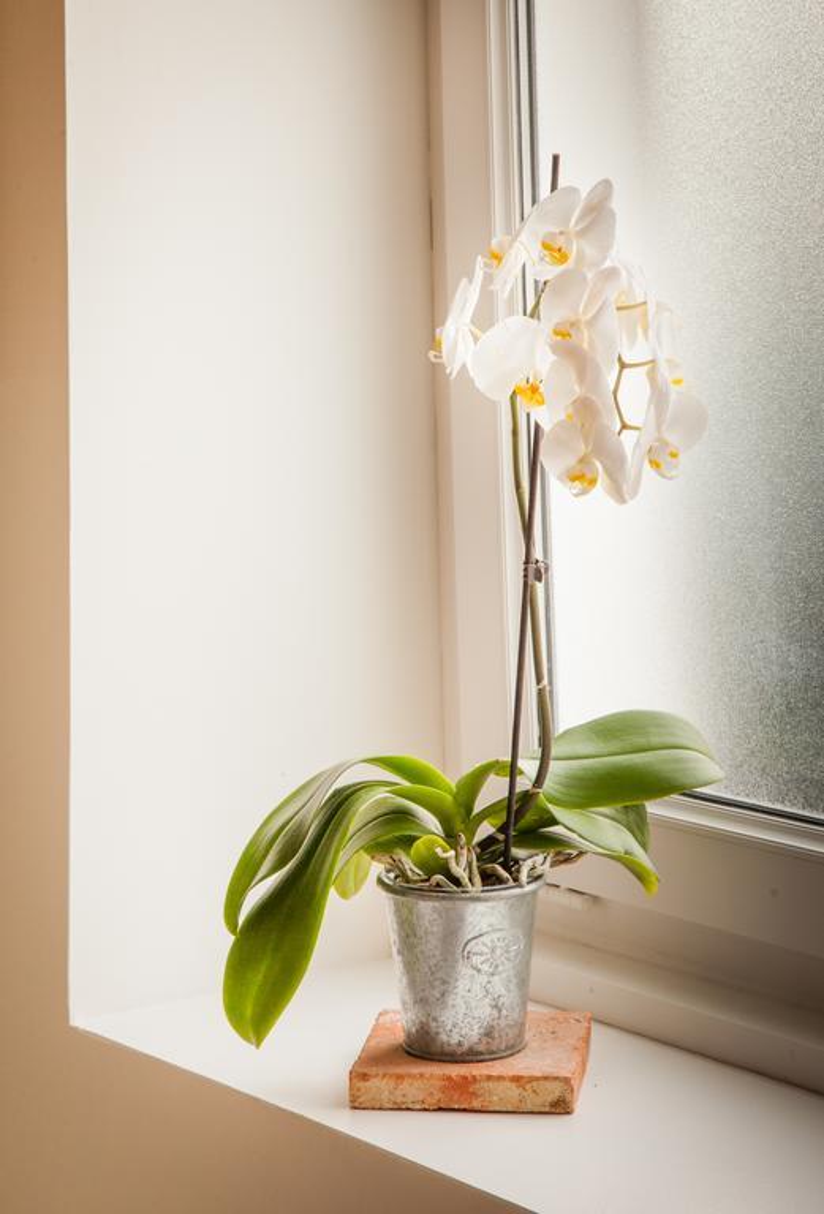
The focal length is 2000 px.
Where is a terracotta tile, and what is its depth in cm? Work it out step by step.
Location: (476, 1082)
Edge pixels: (350, 1082), (584, 1063)
Apparent size = √((584 − 350)² + (1082 − 1063)²) = 235 px
Physical size ≈ 18.4 cm
Distance = focal length × physical size / apparent size = 2000 × 18.4 / 235 = 156.6 cm
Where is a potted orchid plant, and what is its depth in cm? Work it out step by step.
Location: (579, 767)
Edge pixels: (408, 1045), (611, 185)
Apparent size = √((611 − 408)² + (1045 − 185)²) = 884 px
Physical size ≈ 69.0 cm
Distance = focal length × physical size / apparent size = 2000 × 69.0 / 884 = 156.1 cm
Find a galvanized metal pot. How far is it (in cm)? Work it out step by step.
Location: (462, 968)
Edge pixels: (457, 892), (468, 1061)
Apparent size = √((468 − 457)² + (1061 − 892)²) = 169 px
Physical size ≈ 13.4 cm
Distance = focal length × physical size / apparent size = 2000 × 13.4 / 169 = 158.6 cm
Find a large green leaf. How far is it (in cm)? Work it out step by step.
Location: (287, 922)
Edge pixels: (236, 1029), (350, 789)
Apparent size = √((350 − 236)² + (1029 − 789)²) = 266 px
Physical size ≈ 19.9 cm
Distance = focal length × physical size / apparent size = 2000 × 19.9 / 266 = 149.6 cm
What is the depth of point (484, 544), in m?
1.940
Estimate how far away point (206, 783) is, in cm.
186.2
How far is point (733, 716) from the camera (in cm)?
171.9
